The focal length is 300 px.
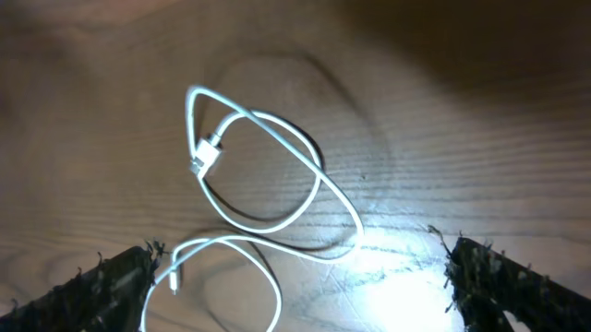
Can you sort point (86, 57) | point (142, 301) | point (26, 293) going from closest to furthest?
point (142, 301) < point (86, 57) < point (26, 293)

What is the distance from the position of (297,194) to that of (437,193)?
82mm

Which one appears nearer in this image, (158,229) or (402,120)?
(402,120)

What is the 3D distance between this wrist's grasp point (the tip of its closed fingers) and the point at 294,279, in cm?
12.7

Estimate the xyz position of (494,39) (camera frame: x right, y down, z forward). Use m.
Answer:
(0.095, -0.059, 0.140)

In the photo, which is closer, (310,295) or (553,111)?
(553,111)

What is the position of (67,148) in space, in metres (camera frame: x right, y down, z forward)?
(-0.202, -0.015, 0.267)

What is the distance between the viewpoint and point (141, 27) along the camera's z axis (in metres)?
0.21

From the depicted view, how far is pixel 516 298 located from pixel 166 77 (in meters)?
0.22

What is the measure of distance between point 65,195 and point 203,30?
0.22m

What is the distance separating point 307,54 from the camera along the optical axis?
0.567 feet

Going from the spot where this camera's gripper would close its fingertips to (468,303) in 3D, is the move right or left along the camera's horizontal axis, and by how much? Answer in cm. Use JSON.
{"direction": "right", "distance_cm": 5.1}

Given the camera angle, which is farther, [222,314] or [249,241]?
[222,314]

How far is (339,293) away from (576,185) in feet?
0.47

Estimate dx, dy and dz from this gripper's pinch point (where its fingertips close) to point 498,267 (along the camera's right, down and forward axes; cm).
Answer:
(5.2, -0.9, -2.0)

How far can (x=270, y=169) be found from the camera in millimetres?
198

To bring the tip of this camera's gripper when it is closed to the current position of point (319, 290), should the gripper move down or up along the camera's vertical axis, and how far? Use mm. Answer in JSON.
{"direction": "down", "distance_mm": 52}

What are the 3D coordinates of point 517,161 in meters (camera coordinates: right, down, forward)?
(0.112, -0.001, 0.148)

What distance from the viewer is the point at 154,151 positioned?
0.759 ft

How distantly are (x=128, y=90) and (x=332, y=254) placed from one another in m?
0.19

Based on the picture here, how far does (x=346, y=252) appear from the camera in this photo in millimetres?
192

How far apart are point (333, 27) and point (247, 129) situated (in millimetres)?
82

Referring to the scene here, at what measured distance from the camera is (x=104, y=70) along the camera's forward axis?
230 millimetres

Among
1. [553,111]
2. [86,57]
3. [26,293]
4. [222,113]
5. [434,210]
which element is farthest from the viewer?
[26,293]

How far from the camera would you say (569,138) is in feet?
0.45

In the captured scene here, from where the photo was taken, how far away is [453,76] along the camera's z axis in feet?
0.49

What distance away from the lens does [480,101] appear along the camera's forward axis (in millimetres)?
148
